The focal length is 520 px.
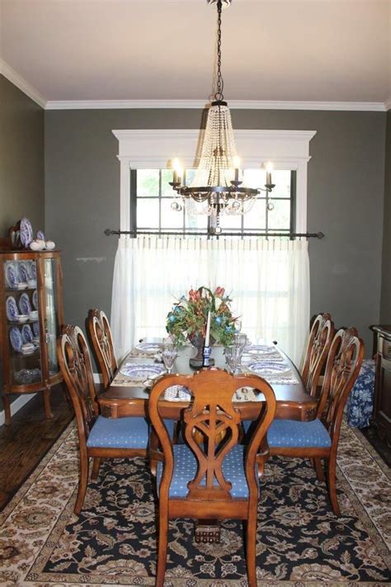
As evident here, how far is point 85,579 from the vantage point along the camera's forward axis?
7.41ft

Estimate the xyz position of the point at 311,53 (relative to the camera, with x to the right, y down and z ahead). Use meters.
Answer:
(0.81, -1.68, 3.67)

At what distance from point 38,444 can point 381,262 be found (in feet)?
11.4

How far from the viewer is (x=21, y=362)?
420 centimetres

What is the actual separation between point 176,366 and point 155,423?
3.25 feet

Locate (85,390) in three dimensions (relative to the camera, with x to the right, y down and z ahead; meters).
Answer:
(-0.61, 0.53, 2.88)

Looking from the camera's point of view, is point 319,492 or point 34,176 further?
point 34,176

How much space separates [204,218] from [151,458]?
3.14 m

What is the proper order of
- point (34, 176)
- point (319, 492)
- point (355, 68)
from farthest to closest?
point (34, 176) → point (355, 68) → point (319, 492)

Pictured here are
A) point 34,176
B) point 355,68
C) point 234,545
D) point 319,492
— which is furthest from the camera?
point 34,176

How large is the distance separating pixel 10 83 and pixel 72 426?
109 inches

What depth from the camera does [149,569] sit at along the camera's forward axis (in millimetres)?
2334

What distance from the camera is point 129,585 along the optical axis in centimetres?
223

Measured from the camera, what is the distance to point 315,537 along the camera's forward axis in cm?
259

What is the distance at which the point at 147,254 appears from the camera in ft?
16.5

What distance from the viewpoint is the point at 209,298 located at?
320cm

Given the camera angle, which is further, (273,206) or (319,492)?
(273,206)

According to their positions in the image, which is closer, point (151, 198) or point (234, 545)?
point (234, 545)

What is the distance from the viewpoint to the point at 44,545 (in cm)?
249

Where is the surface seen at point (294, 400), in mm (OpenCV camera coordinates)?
(471, 513, 2504)

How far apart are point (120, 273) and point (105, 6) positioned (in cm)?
253

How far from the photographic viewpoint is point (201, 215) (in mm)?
5090

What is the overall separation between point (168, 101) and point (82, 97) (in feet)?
2.59
